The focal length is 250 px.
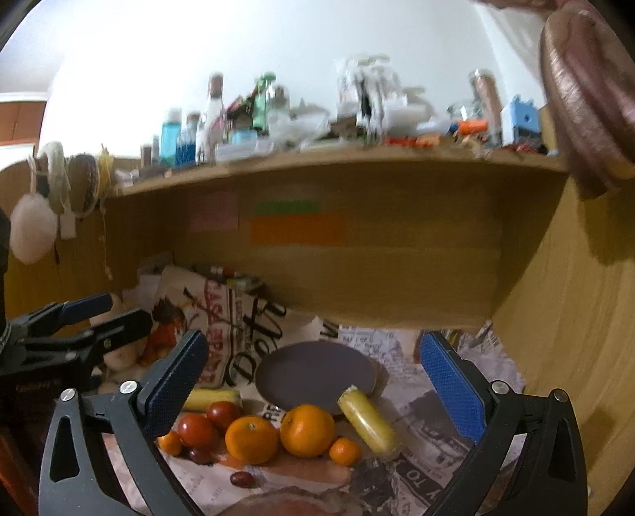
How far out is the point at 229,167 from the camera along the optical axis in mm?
281

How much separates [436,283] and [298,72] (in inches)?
20.78

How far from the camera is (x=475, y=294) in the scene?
432 mm

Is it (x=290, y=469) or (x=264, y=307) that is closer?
(x=290, y=469)

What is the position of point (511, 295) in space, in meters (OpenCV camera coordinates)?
(0.340, 0.064, 0.343)

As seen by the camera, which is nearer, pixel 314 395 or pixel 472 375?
pixel 472 375

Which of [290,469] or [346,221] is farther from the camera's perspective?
[346,221]

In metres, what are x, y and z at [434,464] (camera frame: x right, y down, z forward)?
(0.135, 0.234, 0.192)

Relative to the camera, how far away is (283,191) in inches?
19.58

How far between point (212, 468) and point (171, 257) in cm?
55.1

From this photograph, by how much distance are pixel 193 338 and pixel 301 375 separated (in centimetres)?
33.8

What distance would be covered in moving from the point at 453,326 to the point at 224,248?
1.758 feet

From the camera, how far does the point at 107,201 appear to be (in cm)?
38.4

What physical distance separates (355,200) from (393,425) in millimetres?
383

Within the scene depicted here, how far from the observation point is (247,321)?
450mm

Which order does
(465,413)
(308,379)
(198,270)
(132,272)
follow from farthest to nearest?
(198,270), (132,272), (308,379), (465,413)

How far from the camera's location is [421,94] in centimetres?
39.4

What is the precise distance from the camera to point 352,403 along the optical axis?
273mm

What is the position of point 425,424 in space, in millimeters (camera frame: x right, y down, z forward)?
(149, 225, 267)

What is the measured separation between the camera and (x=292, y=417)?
9.73 inches

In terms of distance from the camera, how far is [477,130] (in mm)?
226

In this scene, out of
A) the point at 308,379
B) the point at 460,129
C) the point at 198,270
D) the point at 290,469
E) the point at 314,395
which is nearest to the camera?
the point at 290,469

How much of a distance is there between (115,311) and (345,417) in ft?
1.465
